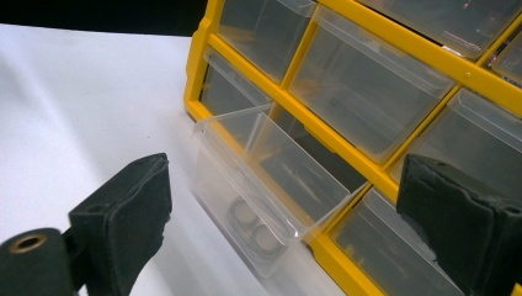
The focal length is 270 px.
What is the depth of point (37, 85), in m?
0.319
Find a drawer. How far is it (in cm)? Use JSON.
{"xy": [371, 89], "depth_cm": 21.1}
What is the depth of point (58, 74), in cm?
34.7
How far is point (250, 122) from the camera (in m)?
0.265
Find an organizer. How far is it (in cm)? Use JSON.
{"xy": [377, 239], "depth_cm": 23.4}
